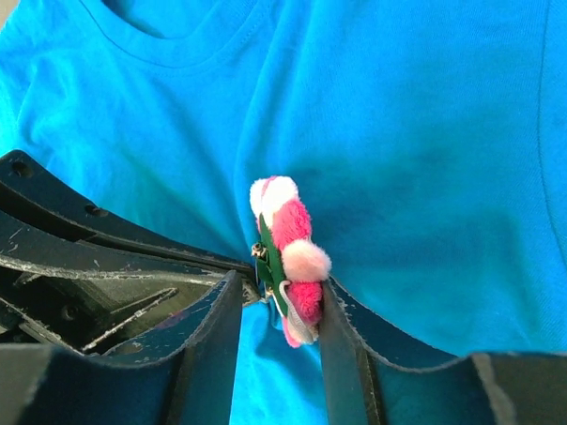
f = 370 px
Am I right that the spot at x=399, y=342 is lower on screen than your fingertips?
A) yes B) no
A
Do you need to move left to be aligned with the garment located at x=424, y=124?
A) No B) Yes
A
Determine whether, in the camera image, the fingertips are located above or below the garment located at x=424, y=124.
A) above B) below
B
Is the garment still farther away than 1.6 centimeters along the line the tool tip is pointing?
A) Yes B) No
A
